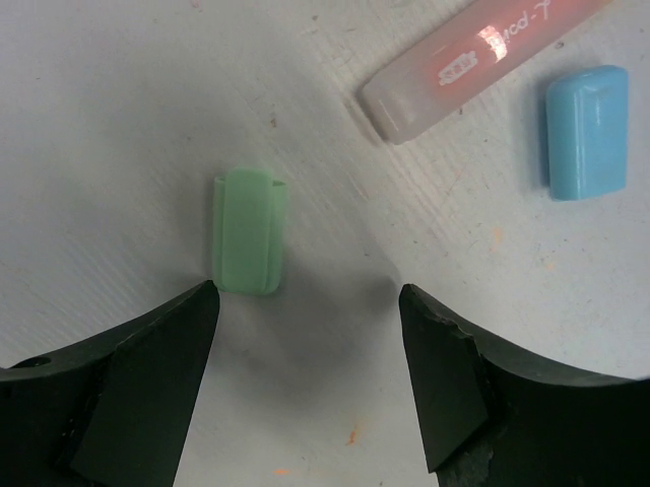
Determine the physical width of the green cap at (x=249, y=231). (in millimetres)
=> 25
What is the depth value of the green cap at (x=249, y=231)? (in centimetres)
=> 13.8
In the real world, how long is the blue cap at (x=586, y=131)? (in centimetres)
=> 4.1
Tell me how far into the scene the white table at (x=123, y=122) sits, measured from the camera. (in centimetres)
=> 12.9
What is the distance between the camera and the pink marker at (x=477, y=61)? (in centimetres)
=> 11.9
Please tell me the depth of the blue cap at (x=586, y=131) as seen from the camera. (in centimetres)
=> 12.5
